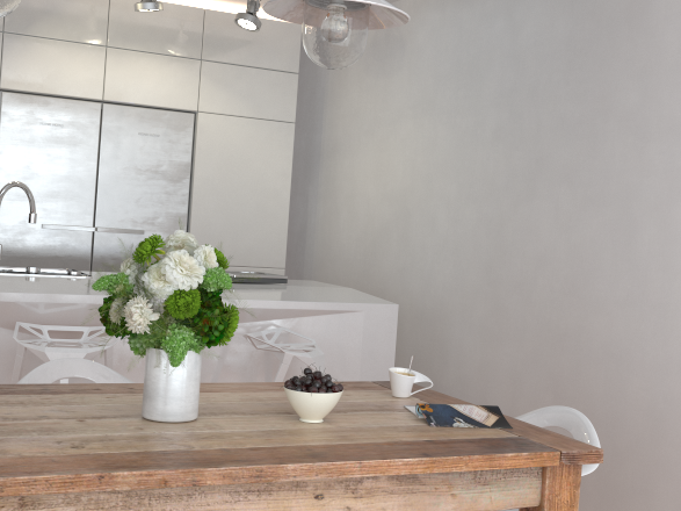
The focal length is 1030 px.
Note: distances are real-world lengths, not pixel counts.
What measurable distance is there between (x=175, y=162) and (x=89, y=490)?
4392 mm

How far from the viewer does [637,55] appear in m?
4.01

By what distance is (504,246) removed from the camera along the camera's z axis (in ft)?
15.7

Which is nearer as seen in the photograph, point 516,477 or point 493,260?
point 516,477

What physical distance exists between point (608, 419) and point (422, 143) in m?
2.00

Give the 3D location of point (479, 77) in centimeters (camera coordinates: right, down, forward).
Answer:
(69, -88, 503)

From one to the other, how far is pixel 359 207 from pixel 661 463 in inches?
110

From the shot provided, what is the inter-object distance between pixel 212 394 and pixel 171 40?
3716mm

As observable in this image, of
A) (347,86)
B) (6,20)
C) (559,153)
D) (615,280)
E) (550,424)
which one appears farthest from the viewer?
(347,86)

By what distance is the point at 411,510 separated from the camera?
7.39 ft

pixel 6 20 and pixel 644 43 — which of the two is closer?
pixel 644 43

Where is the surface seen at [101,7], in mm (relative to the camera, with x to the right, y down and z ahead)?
(-1365, -1416, 5891)

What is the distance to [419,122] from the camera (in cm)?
555

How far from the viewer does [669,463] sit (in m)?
3.76

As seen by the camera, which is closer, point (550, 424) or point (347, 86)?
point (550, 424)

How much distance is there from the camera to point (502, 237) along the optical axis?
479 centimetres

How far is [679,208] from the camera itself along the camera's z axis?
3.77 m

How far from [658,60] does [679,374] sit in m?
1.19

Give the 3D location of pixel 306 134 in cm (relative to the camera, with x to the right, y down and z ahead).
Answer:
(-23, -82, 691)

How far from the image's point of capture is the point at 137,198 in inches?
238

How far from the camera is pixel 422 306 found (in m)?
5.42

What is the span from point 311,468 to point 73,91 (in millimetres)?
4258

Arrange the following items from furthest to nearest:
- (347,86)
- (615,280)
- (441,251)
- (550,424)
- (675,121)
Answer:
(347,86) → (441,251) → (615,280) → (675,121) → (550,424)
